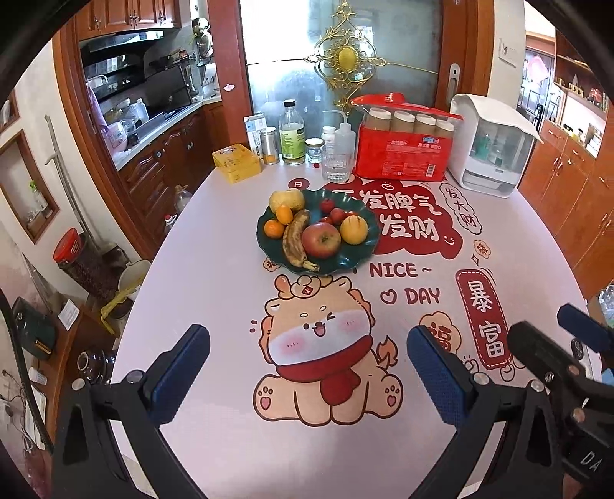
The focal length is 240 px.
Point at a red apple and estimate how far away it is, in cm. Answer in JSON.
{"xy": [321, 239], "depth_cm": 39.4}
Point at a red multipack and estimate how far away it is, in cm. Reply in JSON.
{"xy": [403, 150], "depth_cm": 52.7}
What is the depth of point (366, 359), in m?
0.315
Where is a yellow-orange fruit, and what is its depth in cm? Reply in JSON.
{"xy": [354, 228], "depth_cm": 41.6}
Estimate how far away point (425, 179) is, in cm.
60.4
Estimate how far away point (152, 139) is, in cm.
115.5
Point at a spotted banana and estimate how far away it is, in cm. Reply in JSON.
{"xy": [294, 238], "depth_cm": 42.1}
